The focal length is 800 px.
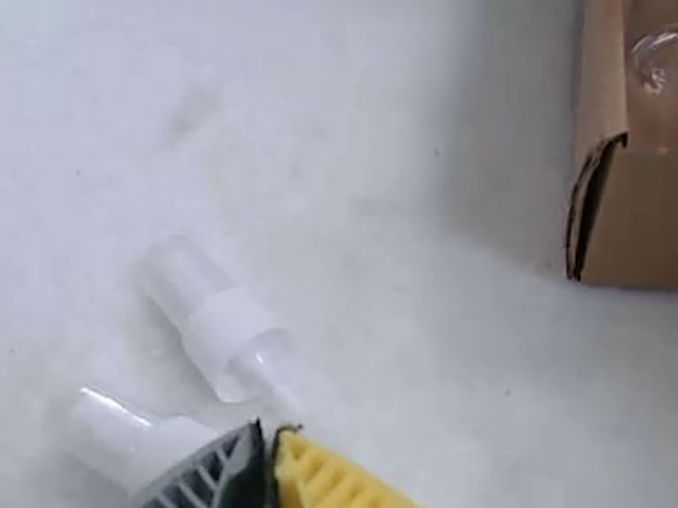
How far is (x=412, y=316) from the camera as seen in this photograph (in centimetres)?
20.0

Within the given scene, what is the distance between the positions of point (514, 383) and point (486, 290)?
2.7 cm

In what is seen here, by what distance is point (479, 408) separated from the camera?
0.604 ft

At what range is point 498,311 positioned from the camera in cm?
19.8

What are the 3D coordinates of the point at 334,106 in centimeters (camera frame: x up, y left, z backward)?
(4.4, 0.1, -24.5)

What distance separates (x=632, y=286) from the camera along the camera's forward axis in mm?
194

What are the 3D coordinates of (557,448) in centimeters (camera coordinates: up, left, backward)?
(-4.4, -4.9, -17.6)

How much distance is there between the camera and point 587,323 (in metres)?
0.19

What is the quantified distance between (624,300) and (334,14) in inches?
5.34

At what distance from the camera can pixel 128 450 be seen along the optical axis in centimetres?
18.6

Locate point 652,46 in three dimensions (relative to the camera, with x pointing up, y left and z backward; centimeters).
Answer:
(6.0, -9.1, -23.8)

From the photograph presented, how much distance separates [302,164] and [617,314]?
0.316 feet

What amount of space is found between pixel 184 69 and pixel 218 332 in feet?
0.36

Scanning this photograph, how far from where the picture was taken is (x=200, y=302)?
0.659 ft

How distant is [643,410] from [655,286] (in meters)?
0.03

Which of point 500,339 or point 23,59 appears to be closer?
point 500,339

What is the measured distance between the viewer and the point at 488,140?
0.752ft

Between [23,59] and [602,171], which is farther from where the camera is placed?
[23,59]

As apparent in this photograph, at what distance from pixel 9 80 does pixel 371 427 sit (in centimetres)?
17.8

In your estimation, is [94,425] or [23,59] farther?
[23,59]

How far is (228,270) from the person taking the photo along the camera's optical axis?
0.709 ft
